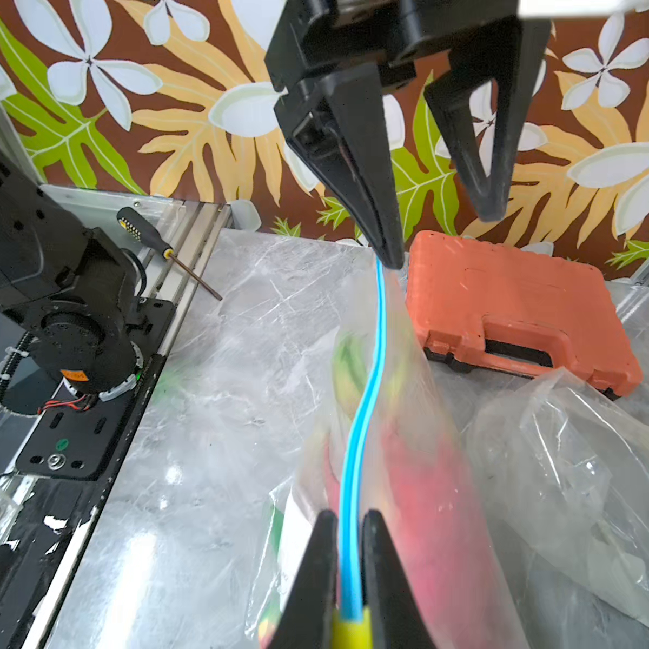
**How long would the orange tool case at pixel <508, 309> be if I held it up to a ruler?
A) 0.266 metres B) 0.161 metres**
A

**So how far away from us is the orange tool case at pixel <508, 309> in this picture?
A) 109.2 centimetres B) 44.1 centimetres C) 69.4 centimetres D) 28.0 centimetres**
B

